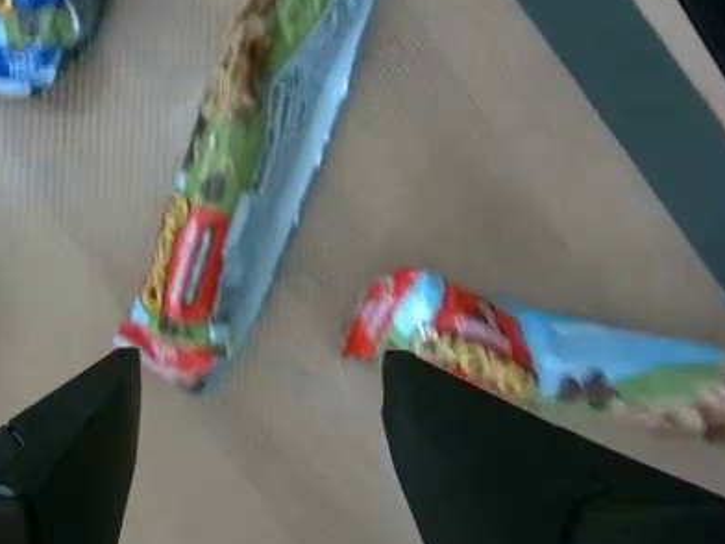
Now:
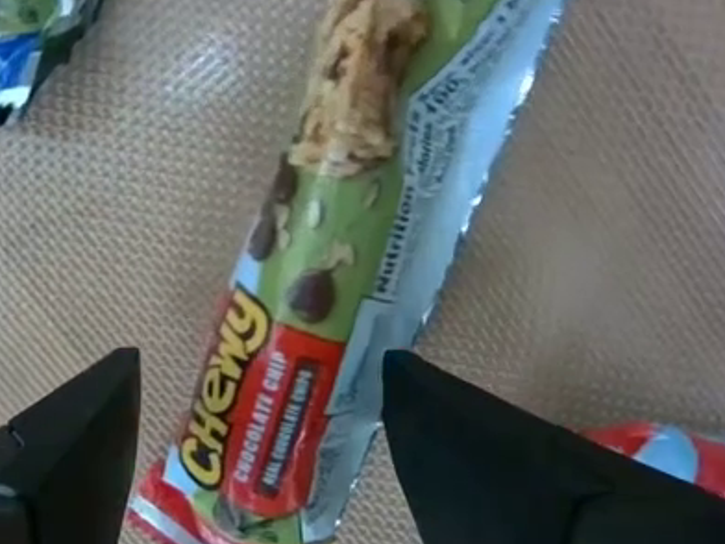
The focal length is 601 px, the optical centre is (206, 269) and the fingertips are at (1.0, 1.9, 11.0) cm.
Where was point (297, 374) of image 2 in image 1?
[204, 234]
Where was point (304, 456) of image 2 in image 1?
[208, 284]
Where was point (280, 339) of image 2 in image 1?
[195, 215]
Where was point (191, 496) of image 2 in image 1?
[146, 324]
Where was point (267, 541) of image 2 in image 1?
[188, 339]
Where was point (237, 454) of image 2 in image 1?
[171, 286]
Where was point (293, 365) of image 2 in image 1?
[202, 229]
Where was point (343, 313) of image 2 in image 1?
[230, 198]
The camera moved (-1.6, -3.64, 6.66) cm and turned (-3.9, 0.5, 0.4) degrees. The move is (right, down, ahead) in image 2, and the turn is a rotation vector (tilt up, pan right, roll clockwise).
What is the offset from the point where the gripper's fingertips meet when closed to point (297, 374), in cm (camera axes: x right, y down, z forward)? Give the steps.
Match in image 1: (204, 234)
Lens distortion: small
With the camera's turn undone = (204, 234) rotated by (3.9, -0.5, -0.4) degrees = (198, 193)
Shift in y = 193 - 374 = -181 px
Pixels from centre = 193 - 269 = -76 px
Depth = (focal length * move down - pixels from centre * move ahead) / shift = (601 * (-3.64) - (-76) * 6.66) / (-181) = (-2187.64 - (-506.16)) / (-181) = -1681.48 / (-181) = 9.3 cm
Right of the camera = (x - centre x) * depth / focal length = (297 - 206) * 9.3 / 601 = 1.4 cm
Down from the camera = (y - centre y) * depth / focal length = (374 - 269) * 9.3 / 601 = 1.6 cm
From the fingertips = (right, down, depth) - fingertips = (1.4, 1.6, 9.3) - (1.0, 1.9, 11.0) = (0.4, -0.3, -1.7) cm
Is that point where the fingertips would close? yes
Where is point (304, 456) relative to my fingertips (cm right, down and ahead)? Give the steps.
Match in image 1: (208, 284)
Lens distortion: small
With the camera's turn undone = (208, 284) rotated by (3.9, -0.5, -0.4) degrees = (203, 243)
Shift in y = 243 - 456 = -213 px
Pixels from centre = 243 - 269 = -26 px
Depth = (focal length * move down - pixels from centre * move ahead) / shift = (601 * (-3.64) - (-26) * 6.66) / (-213) = (-2187.64 - (-173.16)) / (-213) = -2014.48 / (-213) = 9.5 cm
Right of the camera = (x - centre x) * depth / focal length = (304 - 206) * 9.5 / 601 = 1.5 cm
Down from the camera = (y - centre y) * depth / focal length = (456 - 269) * 9.5 / 601 = 3.0 cm
From the fingertips = (right, down, depth) - fingertips = (1.5, 3.0, 9.5) - (1.0, 1.9, 11.0) = (0.5, 1.1, -1.5) cm
Is that point where the fingertips would close? yes
